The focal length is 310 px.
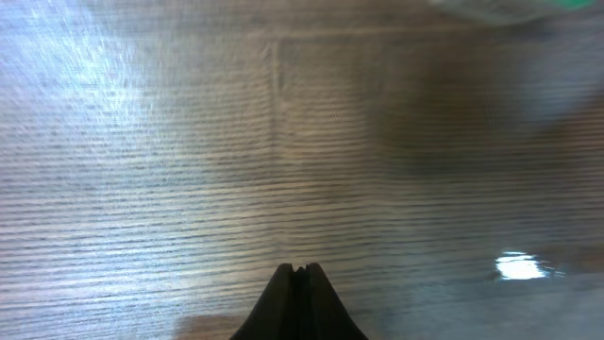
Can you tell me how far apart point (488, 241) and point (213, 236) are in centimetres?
12.3

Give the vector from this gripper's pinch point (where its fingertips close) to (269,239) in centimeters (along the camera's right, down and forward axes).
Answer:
(-1.3, -0.6, 3.1)

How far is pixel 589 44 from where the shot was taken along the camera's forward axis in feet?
0.40

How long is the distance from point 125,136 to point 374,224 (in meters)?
0.10

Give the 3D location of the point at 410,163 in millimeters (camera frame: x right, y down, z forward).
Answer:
(43, -3, 125)

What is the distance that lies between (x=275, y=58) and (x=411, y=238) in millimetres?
94

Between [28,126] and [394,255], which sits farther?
[394,255]

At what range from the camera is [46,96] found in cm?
10.2

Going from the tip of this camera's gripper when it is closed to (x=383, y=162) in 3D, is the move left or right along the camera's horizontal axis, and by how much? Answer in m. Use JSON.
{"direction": "right", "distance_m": 0.033}

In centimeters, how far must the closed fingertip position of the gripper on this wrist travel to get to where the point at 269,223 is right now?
3.4

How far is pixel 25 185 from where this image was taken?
0.356ft

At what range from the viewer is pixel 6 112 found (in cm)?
10.1

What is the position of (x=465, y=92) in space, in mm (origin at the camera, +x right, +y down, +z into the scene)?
(64, -31, 120)

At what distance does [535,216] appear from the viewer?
5.53 inches

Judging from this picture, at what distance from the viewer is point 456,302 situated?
148mm

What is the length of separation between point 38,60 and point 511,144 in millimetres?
178

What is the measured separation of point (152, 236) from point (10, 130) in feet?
0.19

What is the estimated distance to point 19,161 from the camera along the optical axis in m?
0.11

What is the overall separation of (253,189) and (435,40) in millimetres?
89

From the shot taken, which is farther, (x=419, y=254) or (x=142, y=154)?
(x=419, y=254)

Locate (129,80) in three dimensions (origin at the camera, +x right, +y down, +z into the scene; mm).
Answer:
(-59, -31, 104)

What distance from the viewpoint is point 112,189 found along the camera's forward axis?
0.11m

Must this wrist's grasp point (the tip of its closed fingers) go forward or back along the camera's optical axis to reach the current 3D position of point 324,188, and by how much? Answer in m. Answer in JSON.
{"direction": "forward", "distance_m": 0.028}

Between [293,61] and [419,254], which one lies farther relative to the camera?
[419,254]

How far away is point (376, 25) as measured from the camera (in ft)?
0.36
